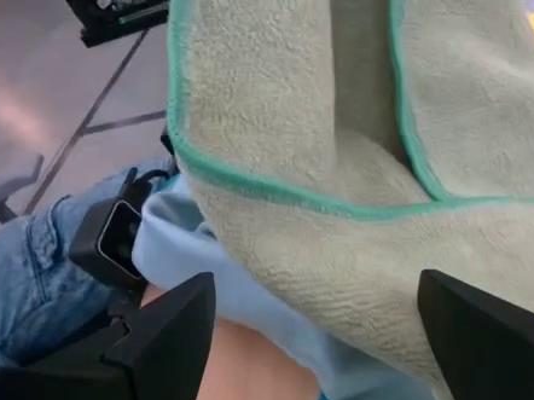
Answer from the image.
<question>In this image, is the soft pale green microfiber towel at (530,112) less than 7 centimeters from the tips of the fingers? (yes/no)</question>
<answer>no</answer>
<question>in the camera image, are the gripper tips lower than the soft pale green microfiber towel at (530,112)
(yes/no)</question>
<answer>yes</answer>
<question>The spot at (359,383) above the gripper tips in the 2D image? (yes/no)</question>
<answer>no</answer>
